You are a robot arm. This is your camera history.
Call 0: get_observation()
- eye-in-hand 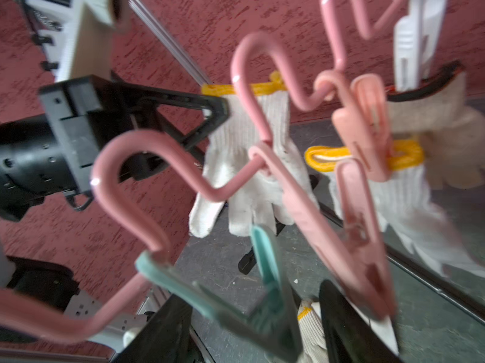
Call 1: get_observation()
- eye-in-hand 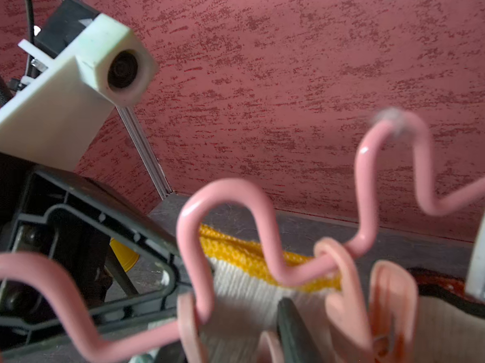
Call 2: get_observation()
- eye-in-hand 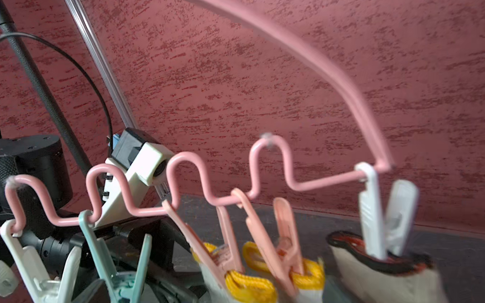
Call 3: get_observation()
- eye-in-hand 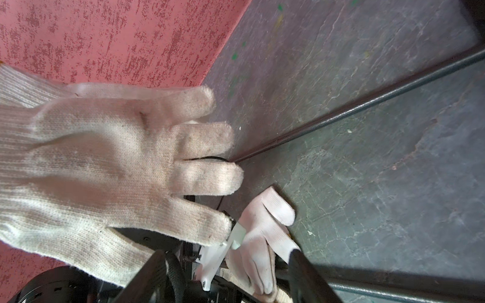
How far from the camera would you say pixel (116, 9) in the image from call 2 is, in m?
0.689 m.
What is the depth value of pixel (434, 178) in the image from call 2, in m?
0.525 m.
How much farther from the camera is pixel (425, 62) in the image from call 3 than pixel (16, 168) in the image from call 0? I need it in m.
0.091 m.
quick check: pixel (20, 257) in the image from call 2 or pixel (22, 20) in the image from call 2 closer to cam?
Pixel (20, 257) in the image from call 2.
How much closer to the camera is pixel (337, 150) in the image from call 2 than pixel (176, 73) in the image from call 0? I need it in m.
0.234 m.
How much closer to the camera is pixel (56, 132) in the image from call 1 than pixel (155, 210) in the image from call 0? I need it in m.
0.697 m.
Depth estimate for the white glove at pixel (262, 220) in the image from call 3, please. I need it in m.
0.336 m.
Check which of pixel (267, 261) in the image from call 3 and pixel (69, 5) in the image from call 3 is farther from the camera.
Pixel (69, 5) in the image from call 3.
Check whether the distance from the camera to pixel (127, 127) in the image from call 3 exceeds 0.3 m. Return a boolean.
False
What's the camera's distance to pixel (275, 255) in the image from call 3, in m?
0.325 m.
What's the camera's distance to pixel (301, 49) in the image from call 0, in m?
0.539 m.
